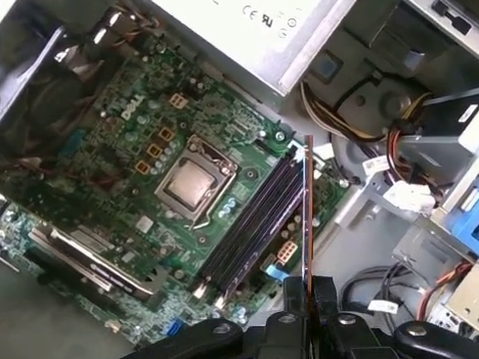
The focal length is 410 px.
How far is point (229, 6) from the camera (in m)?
0.219
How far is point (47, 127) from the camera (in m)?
0.280
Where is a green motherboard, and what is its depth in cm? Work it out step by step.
Pixel: (167, 159)
Edges: (80, 304), (233, 90)
Size in pixels = √((233 - 80)² + (304 - 90)²) = 263 px
Physical size ≈ 24.4 cm
Distance from the camera = focal length · physical size / size in pixels = 410 · 24.4 / 263 = 38.0 cm
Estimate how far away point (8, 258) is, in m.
0.371
